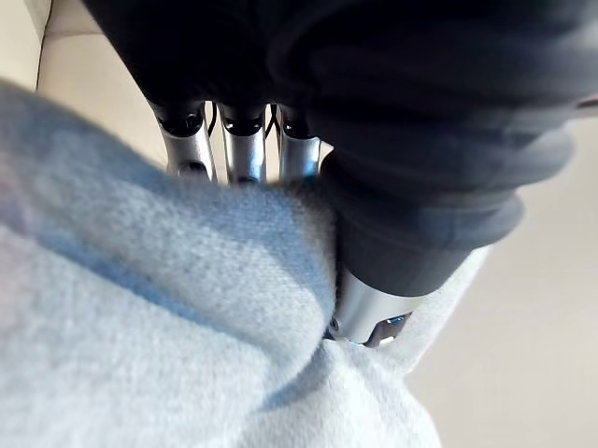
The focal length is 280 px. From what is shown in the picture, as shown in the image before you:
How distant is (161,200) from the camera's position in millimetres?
69

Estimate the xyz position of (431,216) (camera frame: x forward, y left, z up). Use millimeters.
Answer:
(64, -29, 4)

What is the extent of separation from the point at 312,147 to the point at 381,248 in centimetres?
7.8

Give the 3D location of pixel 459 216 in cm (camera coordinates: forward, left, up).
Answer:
(6.3, -3.4, 0.4)

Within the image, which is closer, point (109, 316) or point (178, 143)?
point (109, 316)

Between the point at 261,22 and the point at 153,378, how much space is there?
8.3 centimetres

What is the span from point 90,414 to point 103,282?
0.098ft

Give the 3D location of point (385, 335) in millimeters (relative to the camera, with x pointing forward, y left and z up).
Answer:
(85, -24, -31)

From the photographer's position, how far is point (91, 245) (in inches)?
2.71

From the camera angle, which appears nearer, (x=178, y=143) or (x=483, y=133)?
(x=483, y=133)

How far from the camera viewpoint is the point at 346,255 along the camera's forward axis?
71 mm

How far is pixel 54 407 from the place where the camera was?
0.197 feet

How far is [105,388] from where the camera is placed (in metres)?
0.065

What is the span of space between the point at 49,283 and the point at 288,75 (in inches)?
2.81

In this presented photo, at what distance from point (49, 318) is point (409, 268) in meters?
0.085

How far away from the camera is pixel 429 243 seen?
0.213 ft

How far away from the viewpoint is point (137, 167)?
0.237 feet

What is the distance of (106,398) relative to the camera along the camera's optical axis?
6.5cm

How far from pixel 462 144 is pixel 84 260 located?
89 mm

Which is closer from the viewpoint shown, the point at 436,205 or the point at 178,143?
the point at 436,205

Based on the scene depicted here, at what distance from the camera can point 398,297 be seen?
2.88 inches
